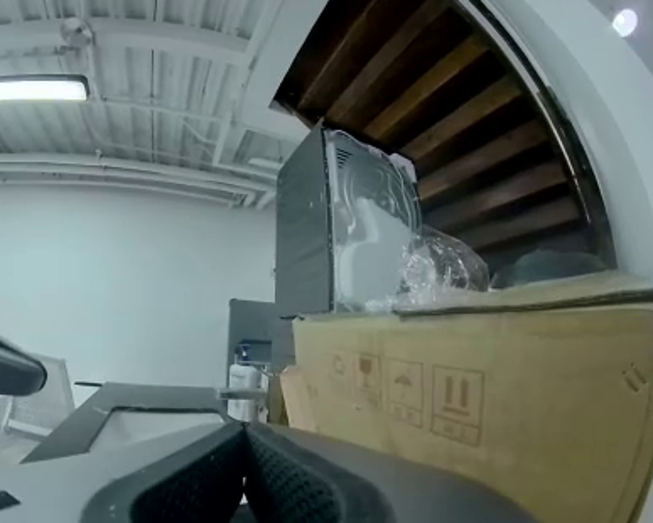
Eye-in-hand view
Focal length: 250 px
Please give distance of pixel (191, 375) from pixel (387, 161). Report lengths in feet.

About 7.8 feet.

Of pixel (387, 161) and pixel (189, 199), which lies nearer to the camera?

Pixel (387, 161).

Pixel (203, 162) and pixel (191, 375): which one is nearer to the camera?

Pixel (191, 375) is closer to the camera.

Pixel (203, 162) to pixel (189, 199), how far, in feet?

Just about 1.4 feet.

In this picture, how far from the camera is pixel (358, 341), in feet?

I'd estimate 1.1 feet.

